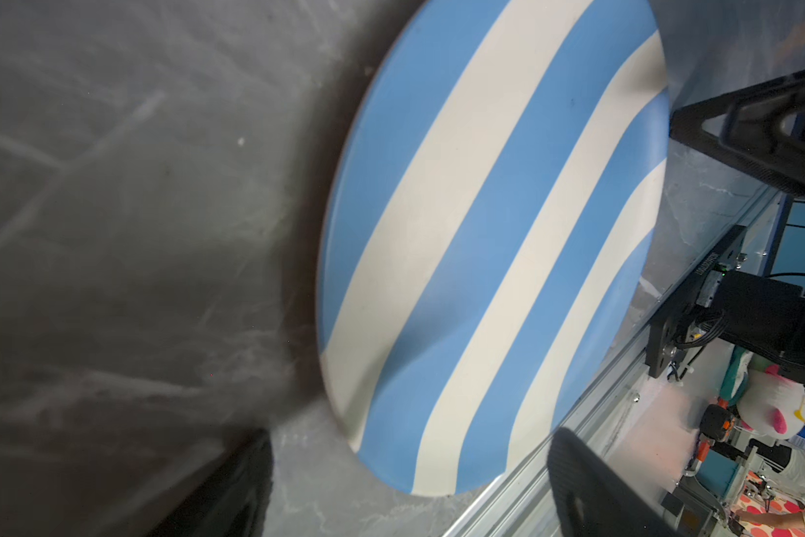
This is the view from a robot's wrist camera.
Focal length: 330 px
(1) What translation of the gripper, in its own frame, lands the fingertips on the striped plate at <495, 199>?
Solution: 1.2 in to the right, 2.1 in up, 2.0 in forward
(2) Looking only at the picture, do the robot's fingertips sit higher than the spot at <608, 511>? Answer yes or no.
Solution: Yes
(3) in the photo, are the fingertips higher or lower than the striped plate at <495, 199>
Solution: Lower
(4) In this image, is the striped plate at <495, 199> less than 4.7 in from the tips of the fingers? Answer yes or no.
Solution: Yes
